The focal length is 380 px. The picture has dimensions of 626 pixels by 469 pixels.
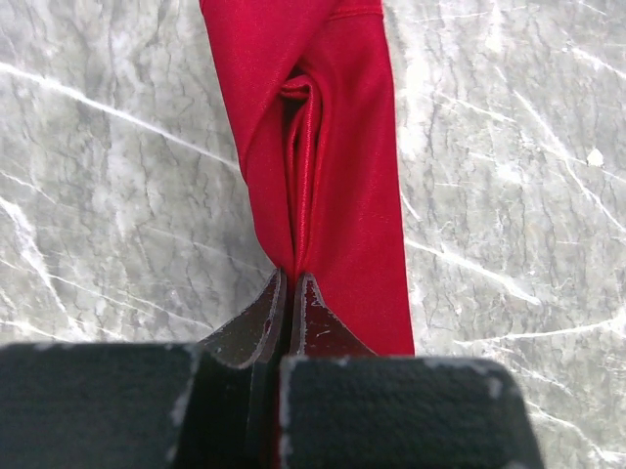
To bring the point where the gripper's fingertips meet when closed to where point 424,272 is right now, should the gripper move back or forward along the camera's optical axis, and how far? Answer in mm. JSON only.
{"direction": "forward", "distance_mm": 40}

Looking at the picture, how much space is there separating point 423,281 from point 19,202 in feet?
0.63

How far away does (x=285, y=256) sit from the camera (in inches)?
5.50

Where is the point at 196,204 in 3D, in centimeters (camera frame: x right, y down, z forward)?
(-5.4, -1.5, 17.8)

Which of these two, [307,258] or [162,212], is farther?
[162,212]

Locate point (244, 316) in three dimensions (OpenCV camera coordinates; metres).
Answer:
(-0.017, 0.020, 0.099)

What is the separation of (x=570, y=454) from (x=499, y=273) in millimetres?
103

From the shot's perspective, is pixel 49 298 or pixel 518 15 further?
pixel 518 15

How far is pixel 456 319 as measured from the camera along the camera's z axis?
0.19 m

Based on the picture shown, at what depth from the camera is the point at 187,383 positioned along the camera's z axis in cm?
3.4

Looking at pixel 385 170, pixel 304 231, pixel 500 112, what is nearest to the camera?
pixel 304 231

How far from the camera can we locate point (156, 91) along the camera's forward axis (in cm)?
17.6

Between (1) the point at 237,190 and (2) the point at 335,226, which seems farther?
(1) the point at 237,190

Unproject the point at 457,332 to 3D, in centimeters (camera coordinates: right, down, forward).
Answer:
(7.3, 4.8, 19.1)

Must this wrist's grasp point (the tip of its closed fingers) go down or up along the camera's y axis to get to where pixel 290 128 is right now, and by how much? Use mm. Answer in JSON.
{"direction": "up", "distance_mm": 58}

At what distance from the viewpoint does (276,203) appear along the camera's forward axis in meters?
0.14

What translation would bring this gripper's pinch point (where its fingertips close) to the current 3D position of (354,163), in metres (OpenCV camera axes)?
(0.023, -0.048, 0.008)

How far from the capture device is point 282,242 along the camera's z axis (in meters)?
0.14

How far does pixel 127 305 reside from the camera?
0.17m

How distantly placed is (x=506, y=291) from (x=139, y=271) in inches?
7.07

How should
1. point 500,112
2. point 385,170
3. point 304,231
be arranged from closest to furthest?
point 304,231, point 385,170, point 500,112

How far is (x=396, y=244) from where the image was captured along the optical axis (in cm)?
17.0

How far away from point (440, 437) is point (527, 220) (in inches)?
7.67

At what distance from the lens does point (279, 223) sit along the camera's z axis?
13.8cm

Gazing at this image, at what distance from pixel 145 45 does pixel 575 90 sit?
216 mm

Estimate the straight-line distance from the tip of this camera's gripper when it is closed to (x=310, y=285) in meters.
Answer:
0.02

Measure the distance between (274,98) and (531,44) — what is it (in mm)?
146
